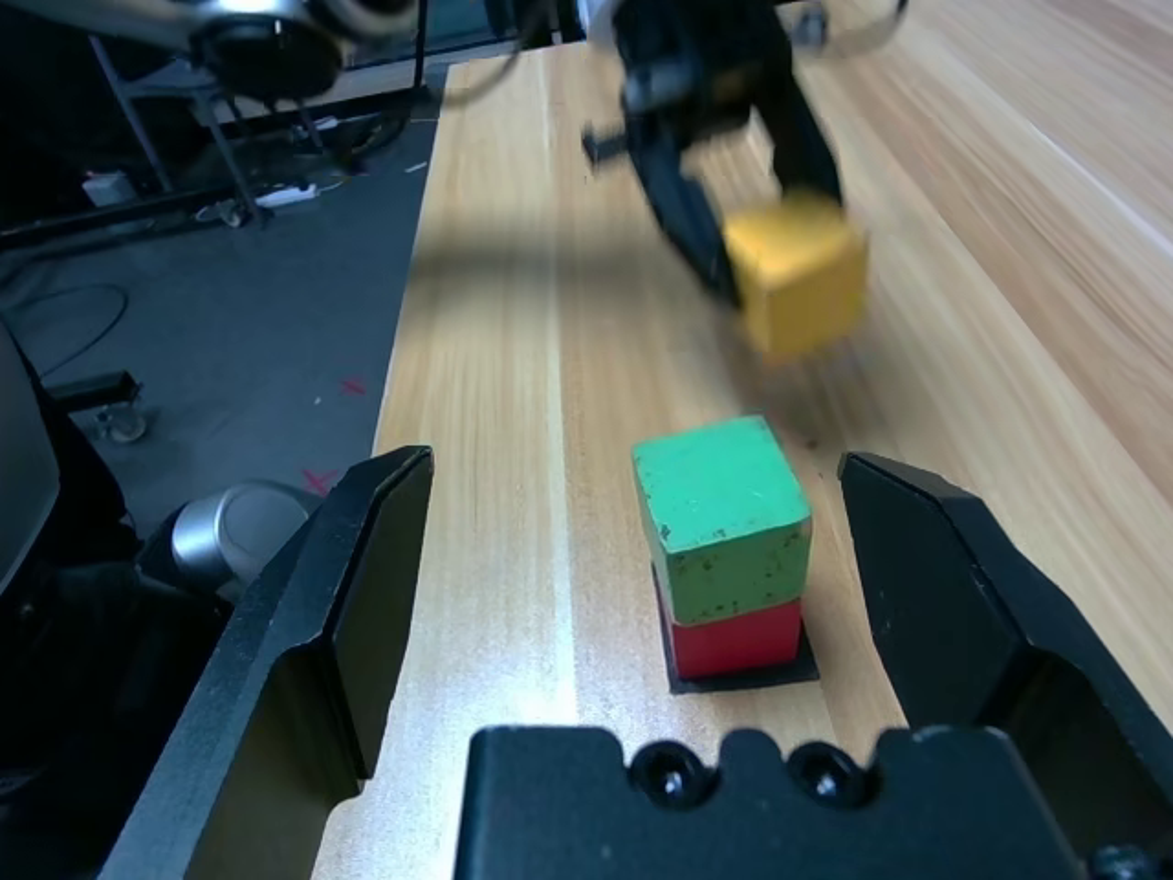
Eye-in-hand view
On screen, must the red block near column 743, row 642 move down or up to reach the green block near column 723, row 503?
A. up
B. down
A.
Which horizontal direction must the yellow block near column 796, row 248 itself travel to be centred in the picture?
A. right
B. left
B.
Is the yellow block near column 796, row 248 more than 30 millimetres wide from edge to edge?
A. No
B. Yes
B.
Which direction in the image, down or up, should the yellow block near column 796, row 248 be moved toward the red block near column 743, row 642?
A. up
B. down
B.
